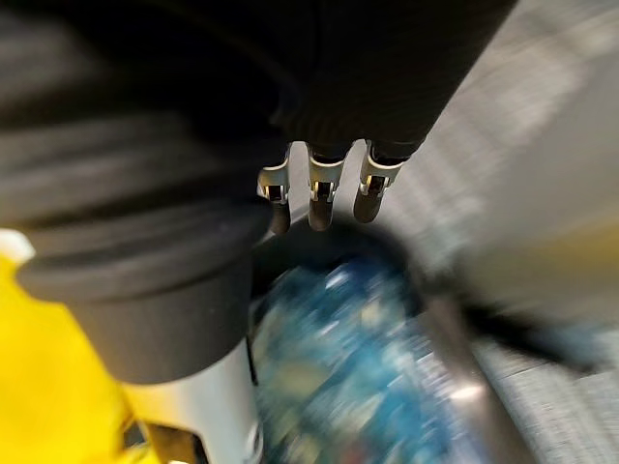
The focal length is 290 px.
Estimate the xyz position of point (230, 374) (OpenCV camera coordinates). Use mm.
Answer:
(-16, 29, 65)

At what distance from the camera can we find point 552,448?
403 mm

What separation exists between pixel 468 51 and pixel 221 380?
0.087 m

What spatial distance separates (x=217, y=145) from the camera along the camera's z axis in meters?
0.049

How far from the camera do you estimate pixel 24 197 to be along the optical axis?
0.042 m

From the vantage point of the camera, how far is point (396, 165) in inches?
5.21

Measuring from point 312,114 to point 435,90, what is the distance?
0.098ft

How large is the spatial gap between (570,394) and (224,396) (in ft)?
1.804

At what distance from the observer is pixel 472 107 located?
1.776ft

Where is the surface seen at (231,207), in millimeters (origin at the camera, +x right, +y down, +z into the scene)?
(-13, -7, 55)

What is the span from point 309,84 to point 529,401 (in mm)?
556

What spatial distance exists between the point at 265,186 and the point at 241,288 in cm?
9.1

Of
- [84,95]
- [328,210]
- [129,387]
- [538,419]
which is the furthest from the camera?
[538,419]

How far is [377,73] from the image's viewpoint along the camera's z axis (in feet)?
0.205

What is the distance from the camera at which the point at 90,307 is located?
51 mm

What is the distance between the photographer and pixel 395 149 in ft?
0.347

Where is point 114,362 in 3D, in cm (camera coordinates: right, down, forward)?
(-3.7, 2.4, 5.8)

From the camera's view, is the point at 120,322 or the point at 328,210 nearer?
the point at 120,322

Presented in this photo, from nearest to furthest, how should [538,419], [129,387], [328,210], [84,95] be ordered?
[84,95], [129,387], [328,210], [538,419]

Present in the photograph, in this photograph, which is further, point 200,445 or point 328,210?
point 328,210

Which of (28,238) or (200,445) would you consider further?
(200,445)

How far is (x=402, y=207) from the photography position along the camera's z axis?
549mm

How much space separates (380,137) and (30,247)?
0.083 meters
